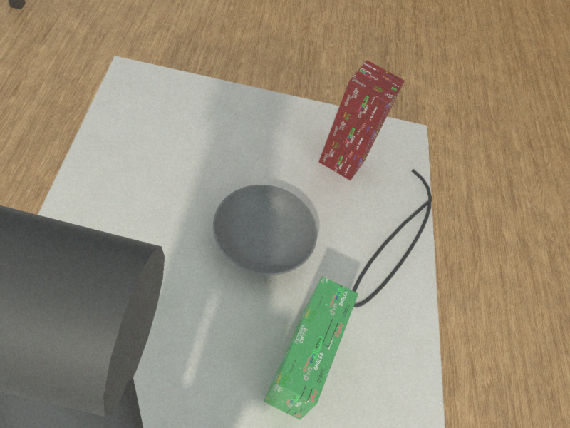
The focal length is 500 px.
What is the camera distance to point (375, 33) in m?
2.27

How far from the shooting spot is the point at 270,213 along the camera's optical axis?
2.752ft

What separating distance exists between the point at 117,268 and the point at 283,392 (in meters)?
0.47

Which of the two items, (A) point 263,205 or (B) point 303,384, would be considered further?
(A) point 263,205

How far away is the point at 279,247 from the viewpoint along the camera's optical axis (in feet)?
2.65

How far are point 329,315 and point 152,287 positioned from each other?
45.2 centimetres

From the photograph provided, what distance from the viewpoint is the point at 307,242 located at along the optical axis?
2.627 ft

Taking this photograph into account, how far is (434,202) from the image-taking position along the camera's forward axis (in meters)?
1.79

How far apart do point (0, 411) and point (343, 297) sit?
508 mm

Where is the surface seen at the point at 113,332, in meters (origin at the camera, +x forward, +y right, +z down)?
(0.185, -0.064, 0.044)

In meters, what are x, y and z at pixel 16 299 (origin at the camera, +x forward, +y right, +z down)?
(0.184, -0.100, 0.032)

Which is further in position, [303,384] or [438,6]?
[438,6]

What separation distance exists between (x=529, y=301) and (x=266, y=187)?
1.21 metres

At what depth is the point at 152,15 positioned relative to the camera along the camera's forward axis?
6.770 feet

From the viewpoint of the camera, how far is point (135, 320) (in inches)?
8.36

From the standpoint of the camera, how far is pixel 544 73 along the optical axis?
2.34 metres
